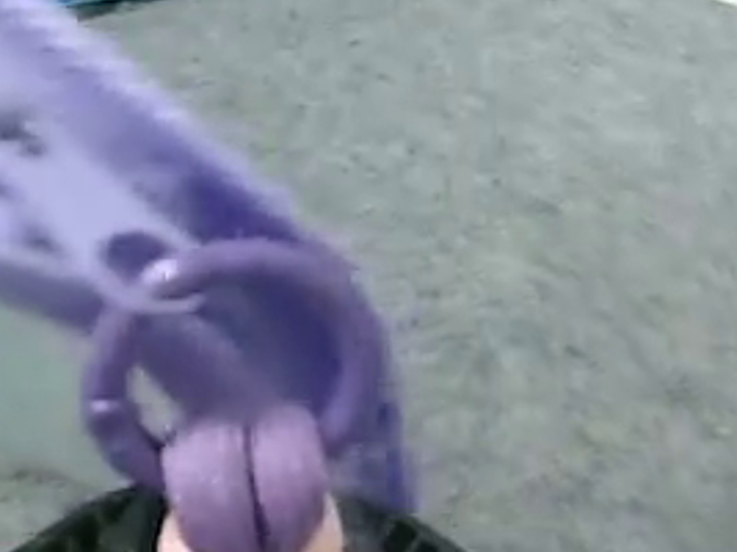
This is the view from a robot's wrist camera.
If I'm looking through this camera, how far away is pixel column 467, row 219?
40.1 cm
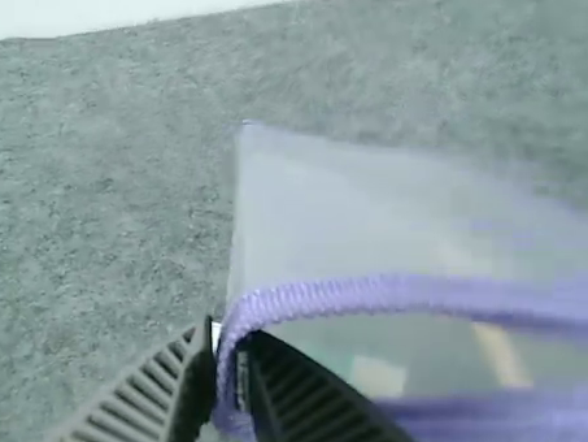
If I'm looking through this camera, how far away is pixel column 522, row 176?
32.7 cm
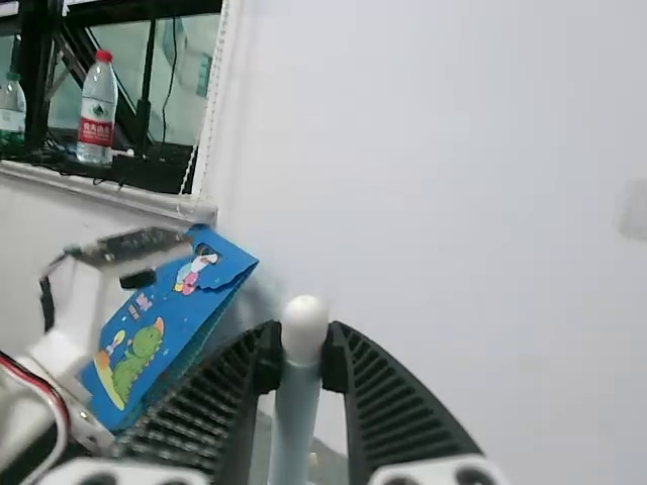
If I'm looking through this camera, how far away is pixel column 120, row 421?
53.8 cm
